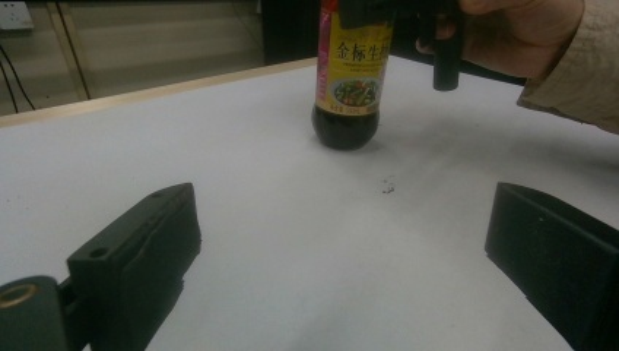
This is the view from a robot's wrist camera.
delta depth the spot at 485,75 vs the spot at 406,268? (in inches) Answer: 15.2
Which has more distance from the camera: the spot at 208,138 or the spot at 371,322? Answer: spot at 208,138
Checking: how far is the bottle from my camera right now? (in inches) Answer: 10.3
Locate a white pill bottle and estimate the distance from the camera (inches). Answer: can't see any white pill bottle
